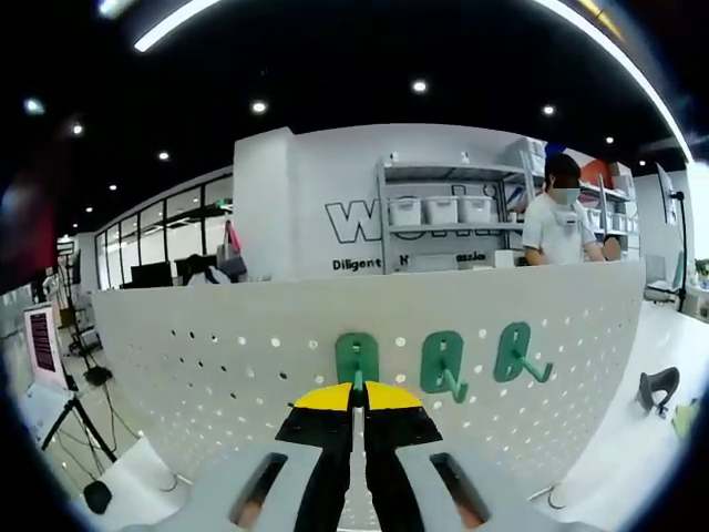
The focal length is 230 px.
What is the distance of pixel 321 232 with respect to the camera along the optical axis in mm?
2569

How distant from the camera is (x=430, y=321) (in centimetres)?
12.6

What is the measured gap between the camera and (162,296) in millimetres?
142

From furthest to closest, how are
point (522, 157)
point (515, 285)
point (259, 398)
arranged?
point (522, 157) > point (259, 398) > point (515, 285)

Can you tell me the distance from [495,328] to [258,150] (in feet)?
9.307

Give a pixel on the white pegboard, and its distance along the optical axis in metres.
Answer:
[222, 355], 0.143 metres

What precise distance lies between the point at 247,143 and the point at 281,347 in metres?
2.916

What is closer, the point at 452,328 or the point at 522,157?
the point at 452,328

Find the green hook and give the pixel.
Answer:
(356, 360)

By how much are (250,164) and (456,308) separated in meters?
2.787

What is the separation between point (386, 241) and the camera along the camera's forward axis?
2.021 m

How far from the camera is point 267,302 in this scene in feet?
0.436

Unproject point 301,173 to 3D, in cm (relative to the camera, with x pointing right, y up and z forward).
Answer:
(-66.5, 117.9, 250.4)

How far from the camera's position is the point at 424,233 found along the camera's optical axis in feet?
7.996

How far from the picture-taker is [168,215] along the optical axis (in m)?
3.194

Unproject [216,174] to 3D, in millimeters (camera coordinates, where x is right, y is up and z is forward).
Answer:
(-2278, 1599, 3003)

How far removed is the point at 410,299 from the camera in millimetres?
126

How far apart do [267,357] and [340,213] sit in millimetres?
2503

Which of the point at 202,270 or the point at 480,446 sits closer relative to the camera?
the point at 480,446
